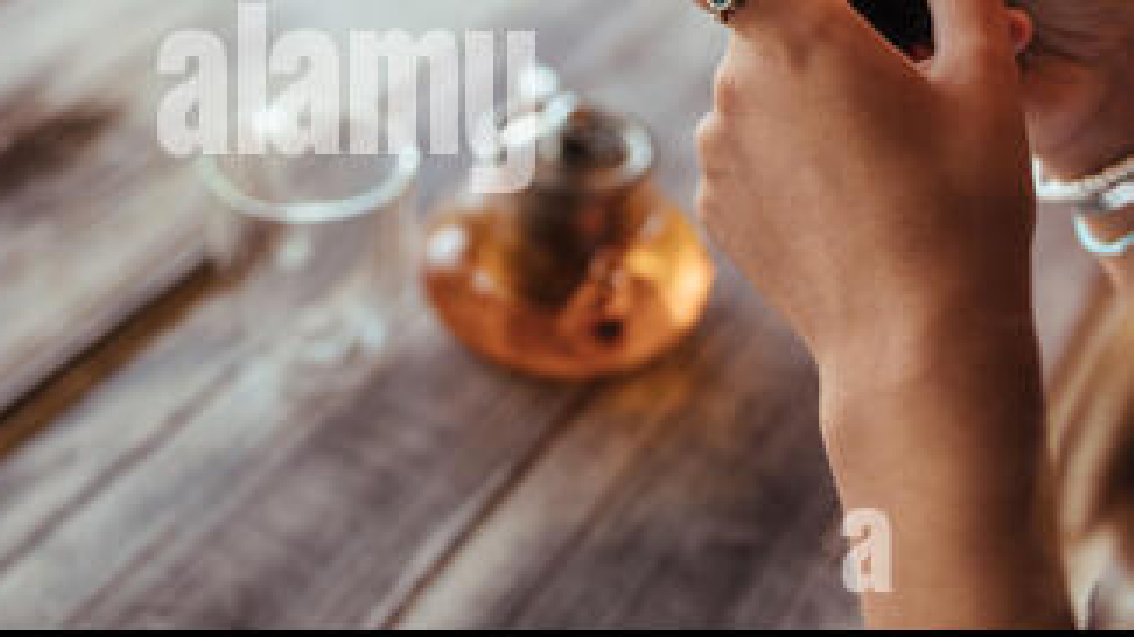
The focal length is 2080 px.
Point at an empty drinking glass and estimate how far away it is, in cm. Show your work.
Pixel: (313, 253)
Edge pixels: (295, 155), (337, 386)
Apparent span = √((337 − 295)² + (386 − 155)²) = 235 px
Real span ≈ 8.6 cm
Depth = focal length × real span / apparent span = 2080 × 8.6 / 235 = 76.1 cm
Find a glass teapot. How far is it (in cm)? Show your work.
Pixel: (568, 250)
Edge pixels: (551, 71), (565, 376)
Apparent span = √((565 − 551)² + (376 − 71)²) = 305 px
Real span ≈ 10.8 cm
Depth = focal length × real span / apparent span = 2080 × 10.8 / 305 = 73.7 cm
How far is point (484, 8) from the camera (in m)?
0.96
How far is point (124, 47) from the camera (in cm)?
94.7
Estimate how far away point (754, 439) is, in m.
0.71
